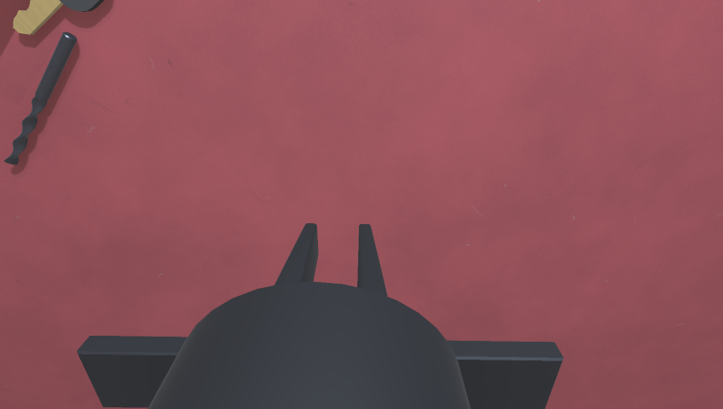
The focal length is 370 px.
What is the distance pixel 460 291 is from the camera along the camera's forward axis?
0.738ft

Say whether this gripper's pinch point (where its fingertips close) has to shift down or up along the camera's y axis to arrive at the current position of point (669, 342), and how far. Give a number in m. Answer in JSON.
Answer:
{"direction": "down", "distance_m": 0.079}

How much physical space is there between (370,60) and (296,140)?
50 millimetres

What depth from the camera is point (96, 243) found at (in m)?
0.20

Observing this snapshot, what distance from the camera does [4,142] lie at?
0.565ft

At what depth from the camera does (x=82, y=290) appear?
0.700ft

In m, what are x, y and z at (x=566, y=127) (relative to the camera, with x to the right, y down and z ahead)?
(0.099, -0.037, 0.180)

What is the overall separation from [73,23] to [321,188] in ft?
0.40

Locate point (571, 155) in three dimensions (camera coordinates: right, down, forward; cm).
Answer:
(10.5, -2.5, 18.6)

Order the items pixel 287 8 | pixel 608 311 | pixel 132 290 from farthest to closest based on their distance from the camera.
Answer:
1. pixel 608 311
2. pixel 132 290
3. pixel 287 8

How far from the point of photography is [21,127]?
169mm

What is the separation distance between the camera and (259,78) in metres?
0.16

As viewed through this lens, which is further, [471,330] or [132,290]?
[471,330]

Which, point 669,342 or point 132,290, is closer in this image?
point 132,290

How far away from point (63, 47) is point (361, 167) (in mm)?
133

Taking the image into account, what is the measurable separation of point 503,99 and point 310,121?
90 millimetres

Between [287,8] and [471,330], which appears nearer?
[287,8]

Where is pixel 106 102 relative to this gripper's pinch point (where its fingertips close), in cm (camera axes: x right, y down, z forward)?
(-10.4, -6.1, 0.7)

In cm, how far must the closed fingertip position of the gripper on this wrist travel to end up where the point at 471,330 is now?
13.2

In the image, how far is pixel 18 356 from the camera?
235 mm

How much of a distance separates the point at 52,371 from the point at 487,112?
31.0cm

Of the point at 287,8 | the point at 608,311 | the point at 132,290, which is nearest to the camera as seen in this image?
the point at 287,8

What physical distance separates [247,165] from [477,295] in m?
0.15

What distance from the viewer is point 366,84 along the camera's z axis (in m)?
0.17

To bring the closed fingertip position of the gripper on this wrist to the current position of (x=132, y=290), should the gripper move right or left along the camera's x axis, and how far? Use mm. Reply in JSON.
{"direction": "left", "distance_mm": 122}

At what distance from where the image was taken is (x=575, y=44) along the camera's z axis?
162 millimetres

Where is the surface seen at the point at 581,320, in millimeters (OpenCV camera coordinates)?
(142, 75, 240)
